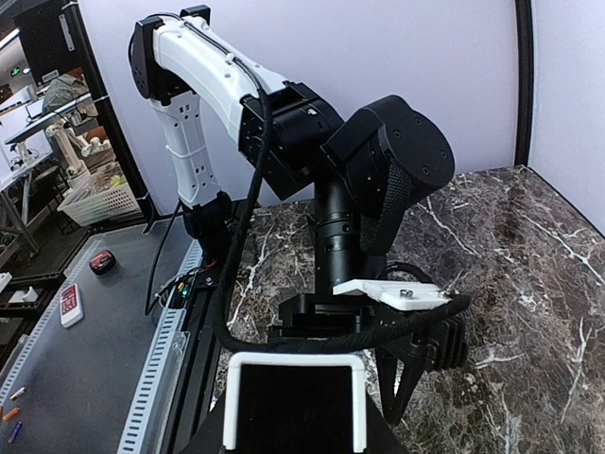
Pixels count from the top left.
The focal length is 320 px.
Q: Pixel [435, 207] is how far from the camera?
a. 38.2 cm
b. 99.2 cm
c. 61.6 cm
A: c
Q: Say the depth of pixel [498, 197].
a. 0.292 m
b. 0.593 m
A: b
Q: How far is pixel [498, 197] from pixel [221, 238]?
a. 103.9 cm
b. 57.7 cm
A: b
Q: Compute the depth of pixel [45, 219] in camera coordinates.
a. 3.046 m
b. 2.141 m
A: a
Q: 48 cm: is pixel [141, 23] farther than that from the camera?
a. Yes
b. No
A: b
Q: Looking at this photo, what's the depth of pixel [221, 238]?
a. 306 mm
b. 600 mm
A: b
